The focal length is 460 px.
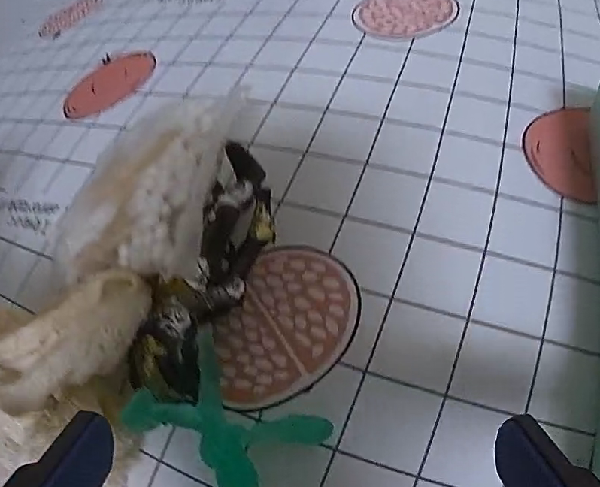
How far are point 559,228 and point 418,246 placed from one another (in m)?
0.060

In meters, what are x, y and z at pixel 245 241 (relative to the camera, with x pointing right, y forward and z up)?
(-0.019, 0.164, 0.001)

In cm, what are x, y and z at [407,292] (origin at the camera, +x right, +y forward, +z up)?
(3.9, 16.6, -1.8)

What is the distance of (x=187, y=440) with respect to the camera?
0.501 feet

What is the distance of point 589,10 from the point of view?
238 mm

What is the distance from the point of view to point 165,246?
141 mm

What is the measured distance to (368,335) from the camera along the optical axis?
0.528ft

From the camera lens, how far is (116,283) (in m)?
0.138

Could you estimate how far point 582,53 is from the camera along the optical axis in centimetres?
21.7

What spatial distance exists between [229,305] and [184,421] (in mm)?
42

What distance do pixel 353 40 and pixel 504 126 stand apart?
104 millimetres

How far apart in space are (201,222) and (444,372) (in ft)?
0.318

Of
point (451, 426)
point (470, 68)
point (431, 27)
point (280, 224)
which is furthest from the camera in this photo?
point (431, 27)

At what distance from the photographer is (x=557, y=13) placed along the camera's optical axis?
240 mm

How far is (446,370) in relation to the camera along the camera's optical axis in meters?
0.149

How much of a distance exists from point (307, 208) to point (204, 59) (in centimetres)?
14.0

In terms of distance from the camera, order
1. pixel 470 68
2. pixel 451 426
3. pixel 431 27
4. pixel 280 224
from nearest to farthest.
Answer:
pixel 451 426 < pixel 280 224 < pixel 470 68 < pixel 431 27

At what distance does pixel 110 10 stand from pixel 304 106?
0.830 feet

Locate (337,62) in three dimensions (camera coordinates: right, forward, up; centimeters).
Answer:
(2.1, 24.3, 10.1)

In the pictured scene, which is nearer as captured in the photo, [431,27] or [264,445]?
[264,445]

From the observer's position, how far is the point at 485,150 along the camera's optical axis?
0.193 metres

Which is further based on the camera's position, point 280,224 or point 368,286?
point 280,224

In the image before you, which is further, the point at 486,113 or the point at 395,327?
the point at 486,113
